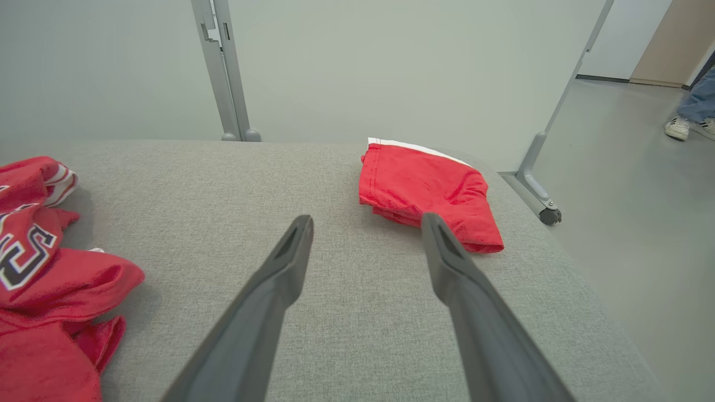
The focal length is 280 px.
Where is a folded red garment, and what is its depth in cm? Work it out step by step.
Pixel: (430, 190)
Edge pixels: (361, 164), (493, 216)
Size in pixels = sqrt((493 - 361)^2 + (216 - 164)^2) = 142 px
Real size ≈ 15.3 cm
Depth = focal length * real size / size in pixels = 280 * 15.3 / 142 = 30.2 cm
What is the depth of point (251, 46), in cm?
62.9
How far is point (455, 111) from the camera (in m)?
0.798
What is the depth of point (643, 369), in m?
0.209
